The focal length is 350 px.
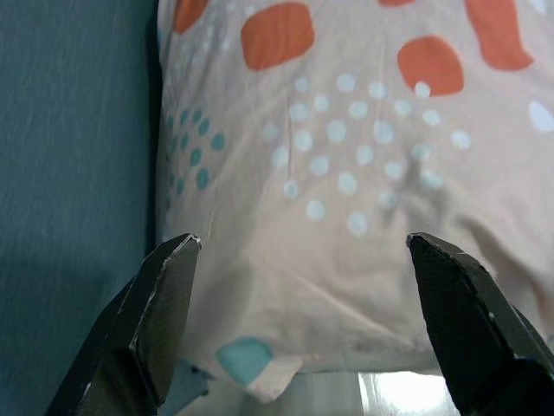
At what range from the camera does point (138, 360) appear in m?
0.07

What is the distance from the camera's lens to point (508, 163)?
22.4 centimetres

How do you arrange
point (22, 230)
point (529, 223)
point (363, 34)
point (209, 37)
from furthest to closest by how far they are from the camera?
1. point (209, 37)
2. point (363, 34)
3. point (529, 223)
4. point (22, 230)

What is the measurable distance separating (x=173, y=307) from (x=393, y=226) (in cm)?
16.3

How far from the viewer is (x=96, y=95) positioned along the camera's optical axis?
10.58 inches

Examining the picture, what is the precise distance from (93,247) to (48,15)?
0.15 metres

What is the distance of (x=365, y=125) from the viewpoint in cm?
23.7

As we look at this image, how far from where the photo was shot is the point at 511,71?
25.0cm

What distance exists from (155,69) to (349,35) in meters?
0.26

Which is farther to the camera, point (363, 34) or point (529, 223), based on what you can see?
point (363, 34)

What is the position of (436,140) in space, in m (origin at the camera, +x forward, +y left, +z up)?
(0.228, -0.100, 0.044)

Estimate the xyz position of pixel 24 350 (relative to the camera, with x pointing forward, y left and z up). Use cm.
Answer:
(17.8, 13.0, -7.1)

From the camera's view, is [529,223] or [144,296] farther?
[529,223]

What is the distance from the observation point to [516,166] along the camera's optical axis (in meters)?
0.22

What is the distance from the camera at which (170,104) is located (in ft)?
1.06

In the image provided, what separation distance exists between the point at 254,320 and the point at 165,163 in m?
0.17

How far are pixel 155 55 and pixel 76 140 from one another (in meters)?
0.22

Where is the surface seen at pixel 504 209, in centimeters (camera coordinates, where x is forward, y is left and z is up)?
(21.4, -13.5, 0.0)

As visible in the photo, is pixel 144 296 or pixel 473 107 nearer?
pixel 144 296

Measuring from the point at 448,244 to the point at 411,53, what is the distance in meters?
0.20

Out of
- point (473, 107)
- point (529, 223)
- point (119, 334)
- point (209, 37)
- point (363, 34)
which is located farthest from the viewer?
point (209, 37)

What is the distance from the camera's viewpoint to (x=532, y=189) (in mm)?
221

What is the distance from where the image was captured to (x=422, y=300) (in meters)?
0.10
